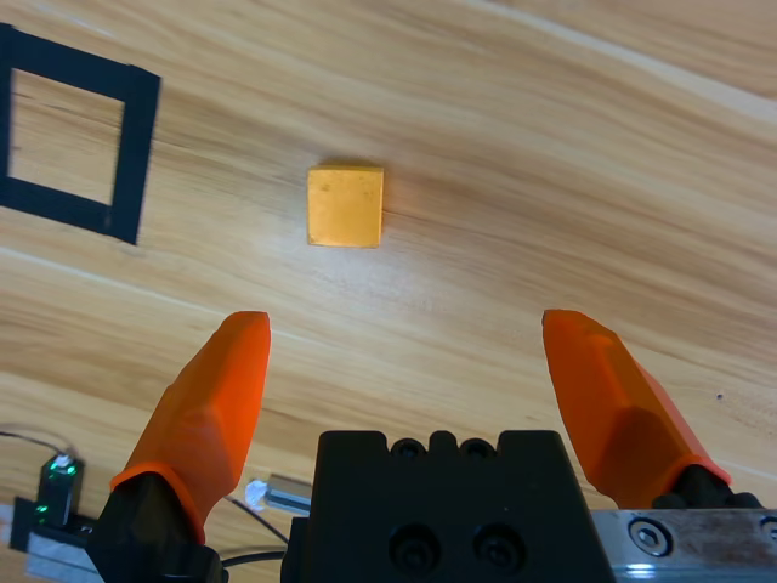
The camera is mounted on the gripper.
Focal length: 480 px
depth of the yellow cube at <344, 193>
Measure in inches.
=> approximately 9.7 inches
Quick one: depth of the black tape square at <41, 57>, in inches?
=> approximately 10.5 inches
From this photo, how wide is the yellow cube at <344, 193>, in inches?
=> approximately 1.5 inches
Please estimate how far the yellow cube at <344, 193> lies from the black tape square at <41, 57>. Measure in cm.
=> approximately 19.2 centimeters
